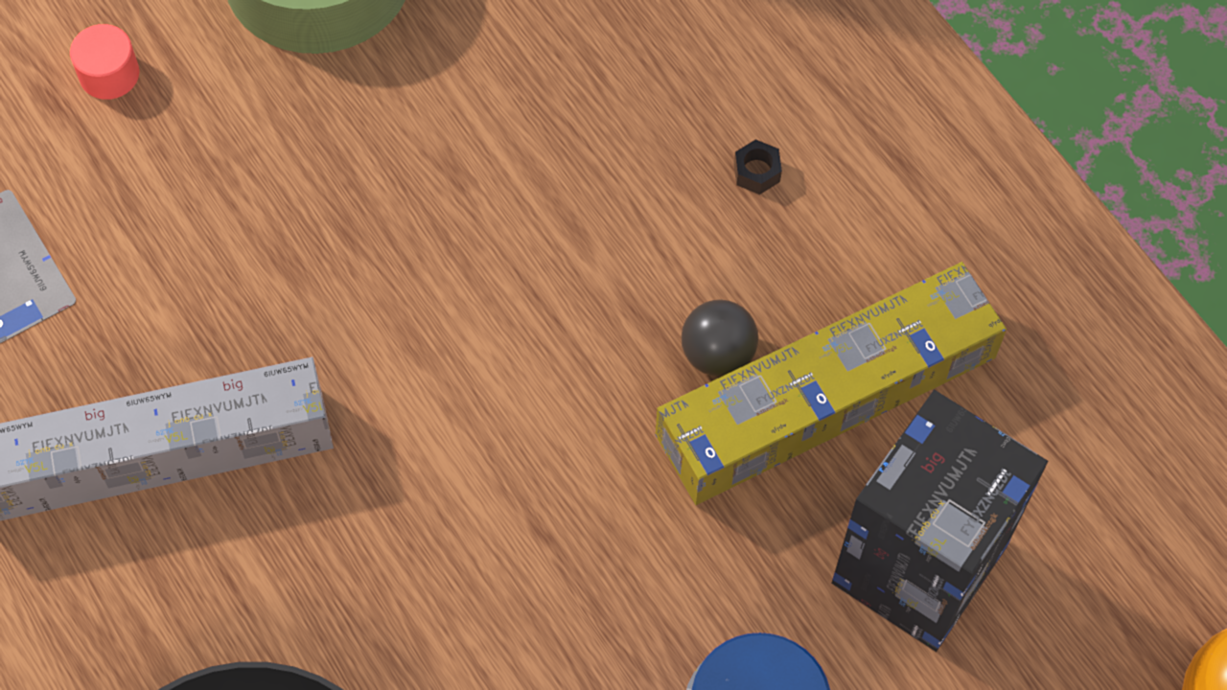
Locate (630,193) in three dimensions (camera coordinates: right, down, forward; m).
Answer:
(0.010, -0.088, 1.342)

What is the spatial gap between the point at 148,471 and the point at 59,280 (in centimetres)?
14.3

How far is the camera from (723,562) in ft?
4.093

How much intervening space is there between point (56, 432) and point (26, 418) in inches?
0.73

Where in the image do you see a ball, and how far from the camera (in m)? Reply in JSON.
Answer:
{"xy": [719, 337], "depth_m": 1.258}

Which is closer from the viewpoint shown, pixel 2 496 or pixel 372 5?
pixel 2 496

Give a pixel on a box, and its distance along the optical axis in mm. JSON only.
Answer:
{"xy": [936, 519], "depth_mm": 1124}

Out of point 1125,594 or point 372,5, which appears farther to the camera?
point 372,5

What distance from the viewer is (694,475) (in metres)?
1.231

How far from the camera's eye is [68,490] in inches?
48.71

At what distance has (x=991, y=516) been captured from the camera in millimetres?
1125

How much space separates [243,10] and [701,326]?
13.44 inches

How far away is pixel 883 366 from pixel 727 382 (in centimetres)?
8.5

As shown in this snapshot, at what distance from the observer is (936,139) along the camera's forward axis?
4.459ft

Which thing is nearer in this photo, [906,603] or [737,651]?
[737,651]

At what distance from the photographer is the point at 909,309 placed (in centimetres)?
126.8

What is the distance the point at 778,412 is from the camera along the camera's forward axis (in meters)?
1.241

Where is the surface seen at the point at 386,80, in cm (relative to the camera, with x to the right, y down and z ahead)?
(-13.4, -15.7, 137.2)

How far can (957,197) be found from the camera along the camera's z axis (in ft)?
4.406
